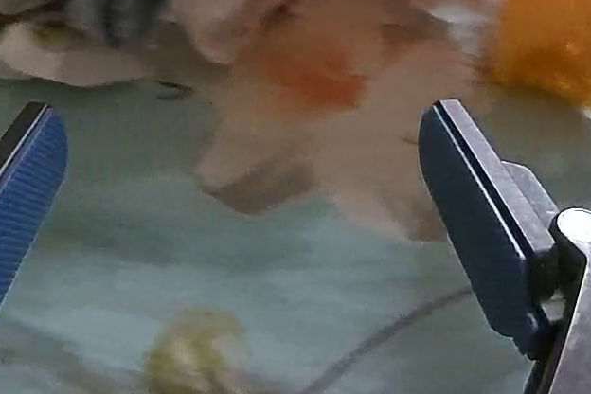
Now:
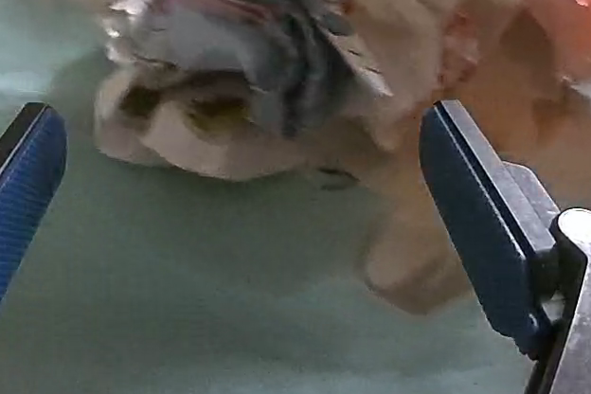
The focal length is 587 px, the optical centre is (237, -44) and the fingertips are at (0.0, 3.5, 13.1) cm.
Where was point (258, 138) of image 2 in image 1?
[91, 47]
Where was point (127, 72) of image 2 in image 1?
out of view
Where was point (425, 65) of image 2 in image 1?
out of view
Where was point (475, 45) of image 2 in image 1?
out of view
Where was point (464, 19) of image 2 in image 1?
out of view
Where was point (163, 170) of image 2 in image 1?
[18, 81]
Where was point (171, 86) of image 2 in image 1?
[26, 11]
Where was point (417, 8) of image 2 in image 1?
out of view
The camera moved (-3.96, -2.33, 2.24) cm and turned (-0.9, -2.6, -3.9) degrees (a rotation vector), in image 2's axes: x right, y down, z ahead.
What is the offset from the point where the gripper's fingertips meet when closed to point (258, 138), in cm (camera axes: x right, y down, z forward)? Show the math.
In image 1: (91, 47)
Lens distortion: small
Without the rotation = (91, 47) rotated by (0.9, 2.6, 3.9) degrees = (114, 28)
Parallax in x = 114 - 258 = -144 px
Pixels from centre = 114 - 237 = -123 px
Depth = (focal length · move right - pixels from centre · move ahead) / parallax = (587 · (-3.96) - (-123) · 2.24) / (-144) = (-2324.52 - (-275.52)) / (-144) = -2049 / (-144) = 14.2 cm
Right of the camera ≈ 0.5 cm
Down from the camera ≈ 4.6 cm
Offset = (right, down, depth) - fingertips = (0.5, 4.6, 14.2) - (0.0, 3.5, 13.1) = (0.5, 1.1, 1.1) cm
Between the fingers? maybe
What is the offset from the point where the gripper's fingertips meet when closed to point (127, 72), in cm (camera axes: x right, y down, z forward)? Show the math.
In image 1: out of view, so can't triangulate
Depth by eye ≈ 13.8 cm
Right of the camera = (x - centre x) · depth / focal length = (127 - 237) · 13.8 / 587 = -2.6 cm
Down from the camera = (y - centre y) · depth / focal length = (72 - (-44)) · 13.8 / 587 = 2.7 cm
Offset = (right, down, depth) - fingertips = (-2.6, 2.7, 13.8) - (0.0, 3.5, 13.1) = (-2.6, -0.8, 0.7) cm
Between the fingers? maybe
